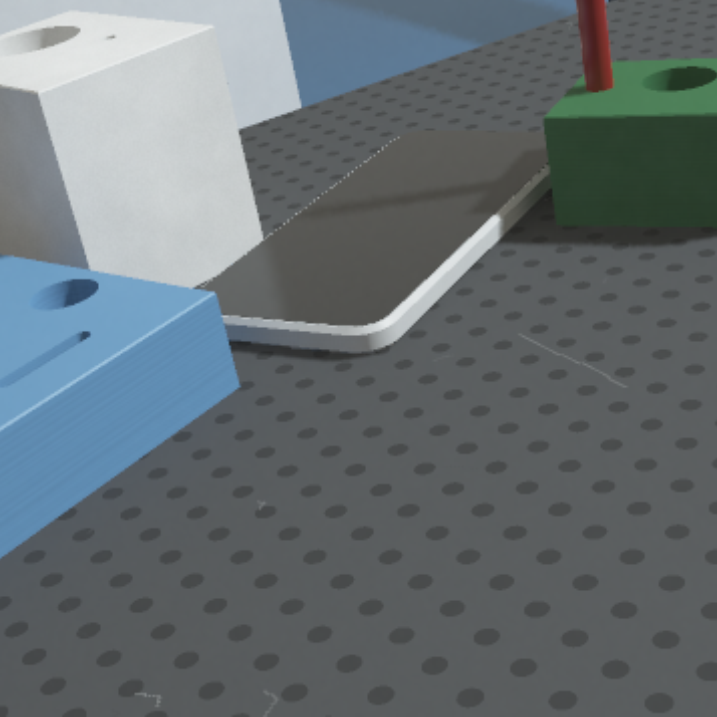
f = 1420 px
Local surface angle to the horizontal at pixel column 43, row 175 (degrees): 90°
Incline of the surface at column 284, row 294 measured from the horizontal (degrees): 0°
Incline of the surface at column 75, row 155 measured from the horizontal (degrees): 90°
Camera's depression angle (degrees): 27°
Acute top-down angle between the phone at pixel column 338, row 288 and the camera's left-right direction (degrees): 60°
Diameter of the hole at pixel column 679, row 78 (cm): 2.2 cm
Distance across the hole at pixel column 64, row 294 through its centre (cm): 1.8 cm
